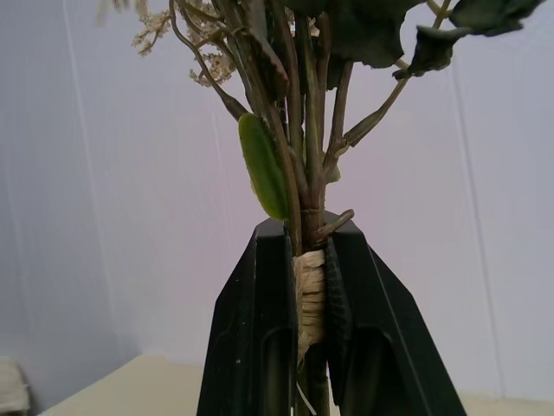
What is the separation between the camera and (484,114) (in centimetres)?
42.7

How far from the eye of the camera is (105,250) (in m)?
0.784

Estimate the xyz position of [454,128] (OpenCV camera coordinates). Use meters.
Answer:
(0.240, -0.104, 0.444)

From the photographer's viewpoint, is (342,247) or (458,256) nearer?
(342,247)

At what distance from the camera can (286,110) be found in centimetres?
8.6

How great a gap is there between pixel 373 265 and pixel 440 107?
1.480 feet

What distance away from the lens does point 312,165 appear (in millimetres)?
87

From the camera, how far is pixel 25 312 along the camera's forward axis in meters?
0.934

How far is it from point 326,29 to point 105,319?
0.912 meters

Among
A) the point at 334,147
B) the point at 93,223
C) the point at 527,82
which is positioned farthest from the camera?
the point at 93,223

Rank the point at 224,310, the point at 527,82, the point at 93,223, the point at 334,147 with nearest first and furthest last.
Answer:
the point at 224,310, the point at 334,147, the point at 527,82, the point at 93,223

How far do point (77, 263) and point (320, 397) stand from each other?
35.32 inches

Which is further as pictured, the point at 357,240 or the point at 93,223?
the point at 93,223

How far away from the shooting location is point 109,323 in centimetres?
82.4

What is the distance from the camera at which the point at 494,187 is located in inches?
17.05

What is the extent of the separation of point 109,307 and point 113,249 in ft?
0.500

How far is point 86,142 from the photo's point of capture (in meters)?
0.759

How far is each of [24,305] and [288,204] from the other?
1.121m

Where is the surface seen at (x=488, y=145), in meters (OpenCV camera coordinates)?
(0.275, -0.079, 0.429)

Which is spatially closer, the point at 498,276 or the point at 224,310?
the point at 224,310

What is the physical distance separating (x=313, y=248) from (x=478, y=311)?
47.2 cm

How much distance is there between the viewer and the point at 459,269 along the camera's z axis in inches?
18.07

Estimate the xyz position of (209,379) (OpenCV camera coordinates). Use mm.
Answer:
(-11, 29, 58)
